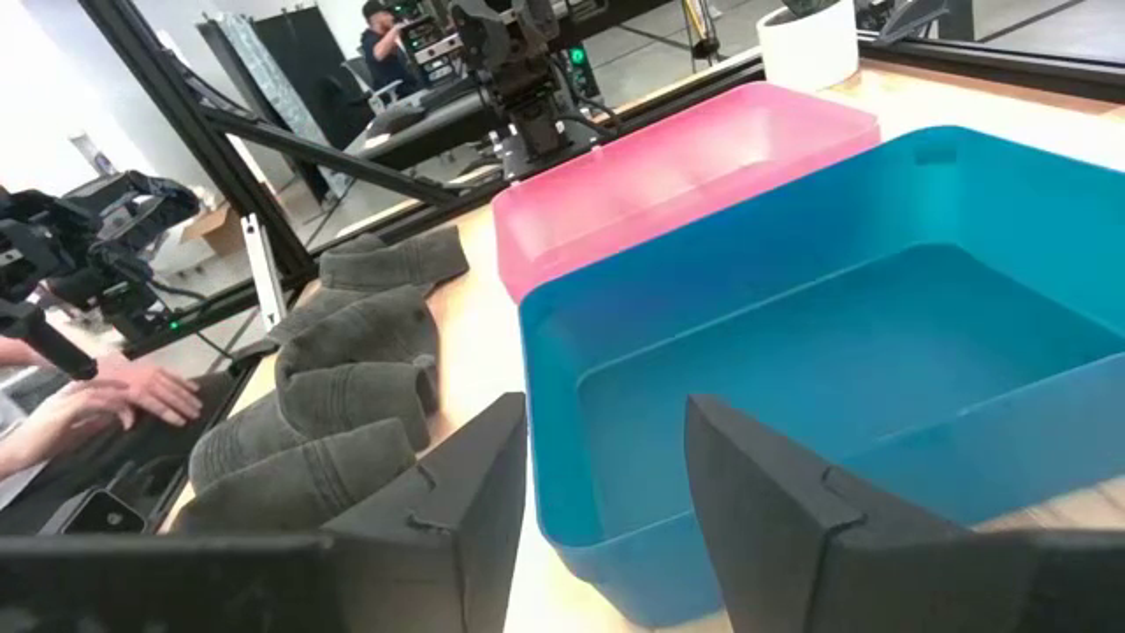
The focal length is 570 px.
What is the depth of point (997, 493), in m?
0.191
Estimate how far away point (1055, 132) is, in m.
0.380
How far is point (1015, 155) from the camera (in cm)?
25.6
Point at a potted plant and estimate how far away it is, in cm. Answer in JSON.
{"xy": [805, 34], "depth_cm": 57.6}
